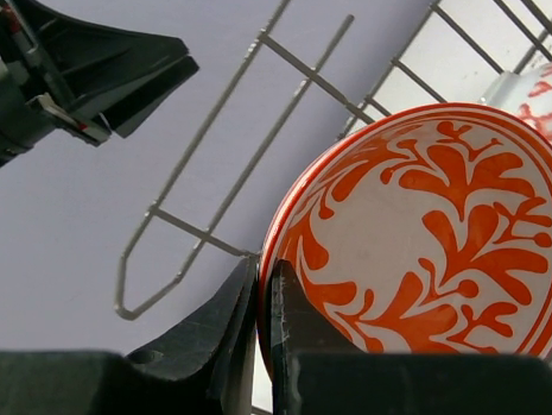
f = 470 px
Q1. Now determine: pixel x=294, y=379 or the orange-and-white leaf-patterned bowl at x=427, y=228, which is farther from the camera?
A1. The orange-and-white leaf-patterned bowl at x=427, y=228.

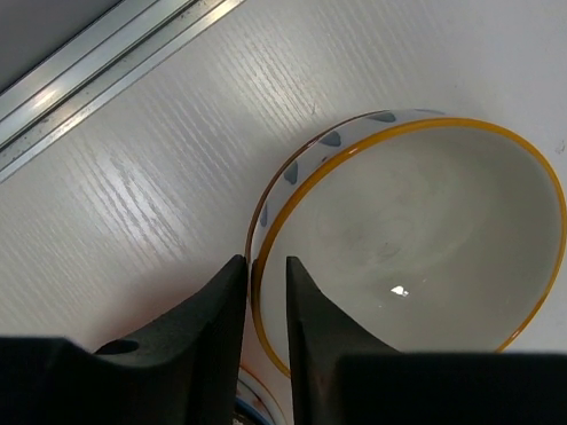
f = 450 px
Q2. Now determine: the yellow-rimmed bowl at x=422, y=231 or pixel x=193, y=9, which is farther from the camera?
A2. Pixel x=193, y=9.

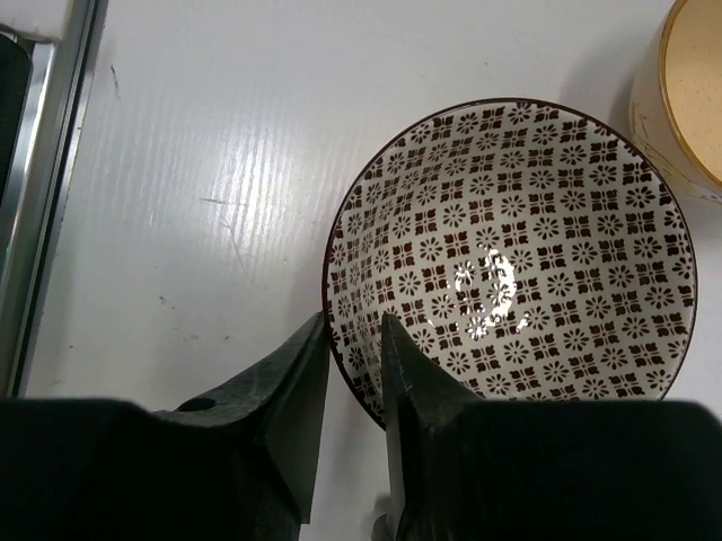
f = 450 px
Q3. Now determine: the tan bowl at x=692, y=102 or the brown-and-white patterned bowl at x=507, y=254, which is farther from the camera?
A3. The tan bowl.

